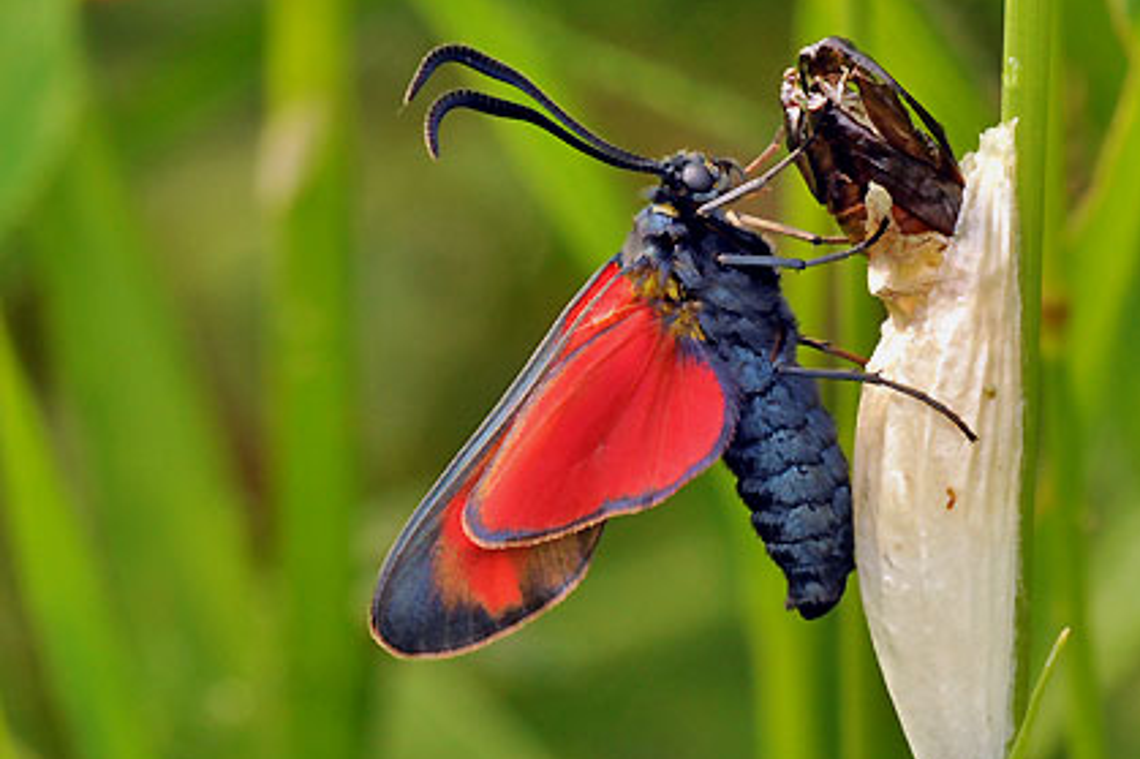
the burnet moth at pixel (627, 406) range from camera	9 cm
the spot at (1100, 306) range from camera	10 cm
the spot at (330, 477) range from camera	13 cm
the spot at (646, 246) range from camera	10 cm
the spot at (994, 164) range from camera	8 cm
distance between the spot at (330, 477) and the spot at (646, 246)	4 cm
